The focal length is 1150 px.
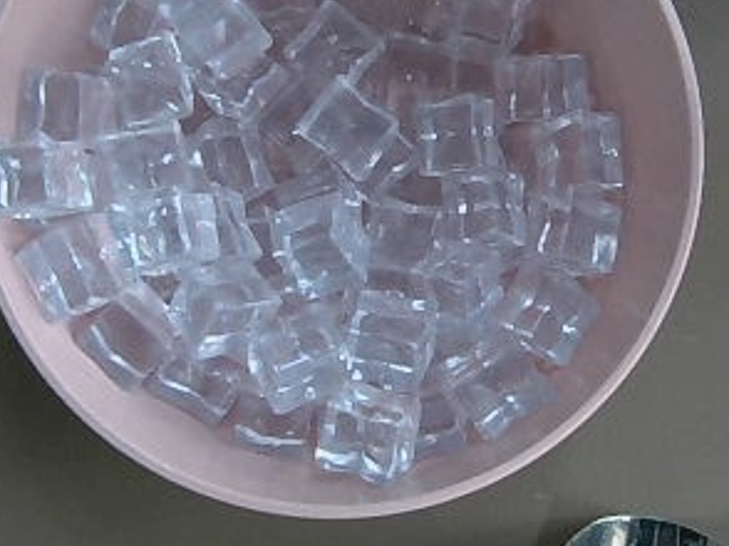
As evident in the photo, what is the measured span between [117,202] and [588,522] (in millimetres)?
195

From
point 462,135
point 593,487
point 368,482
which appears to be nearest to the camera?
point 368,482

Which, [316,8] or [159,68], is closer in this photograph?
[159,68]

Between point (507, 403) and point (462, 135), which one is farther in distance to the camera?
point (462, 135)

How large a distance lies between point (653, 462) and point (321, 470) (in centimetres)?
13.2

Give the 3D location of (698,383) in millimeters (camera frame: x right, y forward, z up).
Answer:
(118, 400, -39)

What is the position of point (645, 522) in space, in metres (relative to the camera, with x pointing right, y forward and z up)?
(0.097, 0.389, -0.086)

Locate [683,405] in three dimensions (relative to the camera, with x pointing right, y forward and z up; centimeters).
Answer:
(11.3, 39.9, -4.7)

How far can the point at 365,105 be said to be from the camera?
1.156 ft

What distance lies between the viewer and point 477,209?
0.360 meters

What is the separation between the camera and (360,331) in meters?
0.342

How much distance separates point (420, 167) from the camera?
0.365 meters

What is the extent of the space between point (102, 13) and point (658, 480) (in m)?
0.240

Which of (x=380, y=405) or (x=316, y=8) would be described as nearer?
(x=380, y=405)

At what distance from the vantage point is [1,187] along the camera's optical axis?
0.316 metres

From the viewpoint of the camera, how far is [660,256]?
31.3 centimetres

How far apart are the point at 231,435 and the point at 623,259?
5.02 inches

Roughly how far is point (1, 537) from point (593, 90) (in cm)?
25.3

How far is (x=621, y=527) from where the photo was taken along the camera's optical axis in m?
0.385

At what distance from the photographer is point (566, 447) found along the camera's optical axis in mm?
400

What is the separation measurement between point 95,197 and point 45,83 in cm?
3.5

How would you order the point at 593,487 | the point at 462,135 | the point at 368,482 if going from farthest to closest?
the point at 593,487 → the point at 462,135 → the point at 368,482

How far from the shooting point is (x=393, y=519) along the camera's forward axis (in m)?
0.400
